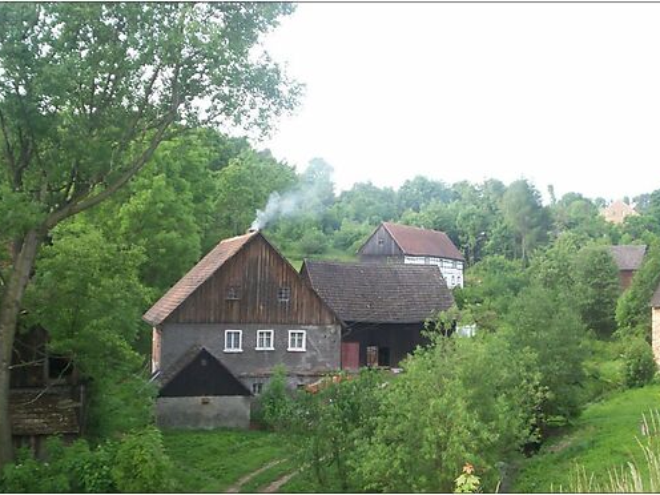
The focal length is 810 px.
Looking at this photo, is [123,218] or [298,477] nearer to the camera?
[298,477]

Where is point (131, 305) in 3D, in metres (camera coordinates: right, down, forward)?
(-4.47, 1.30, 18.30)

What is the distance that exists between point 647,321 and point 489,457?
101 ft

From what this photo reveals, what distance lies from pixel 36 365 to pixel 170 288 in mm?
16247

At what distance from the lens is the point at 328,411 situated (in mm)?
17594

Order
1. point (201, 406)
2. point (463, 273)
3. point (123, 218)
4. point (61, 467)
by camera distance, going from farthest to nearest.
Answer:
1. point (463, 273)
2. point (123, 218)
3. point (201, 406)
4. point (61, 467)

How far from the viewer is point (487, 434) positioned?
47.8 ft

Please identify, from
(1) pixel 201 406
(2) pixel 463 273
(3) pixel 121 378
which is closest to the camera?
(3) pixel 121 378

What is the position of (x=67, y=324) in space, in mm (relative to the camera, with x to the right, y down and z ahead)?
(-5462, 1591, 16927)

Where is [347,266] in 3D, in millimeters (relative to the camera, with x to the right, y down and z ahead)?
(796, 855, 35964)

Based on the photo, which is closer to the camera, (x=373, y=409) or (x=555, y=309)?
(x=373, y=409)

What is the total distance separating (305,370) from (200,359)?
18.4ft

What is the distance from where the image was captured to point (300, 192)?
210 feet

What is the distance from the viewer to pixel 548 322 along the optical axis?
84.5ft

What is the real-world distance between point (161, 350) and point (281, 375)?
14.3 ft

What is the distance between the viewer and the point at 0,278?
16.4 meters

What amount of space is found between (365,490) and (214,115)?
27.4 ft

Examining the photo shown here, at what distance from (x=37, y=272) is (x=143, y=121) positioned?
12.6ft

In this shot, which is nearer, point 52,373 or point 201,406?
point 52,373

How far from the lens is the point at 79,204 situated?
16440 millimetres

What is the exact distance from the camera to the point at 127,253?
18.4 metres

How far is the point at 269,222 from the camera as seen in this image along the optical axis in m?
57.1

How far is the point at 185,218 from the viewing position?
116ft
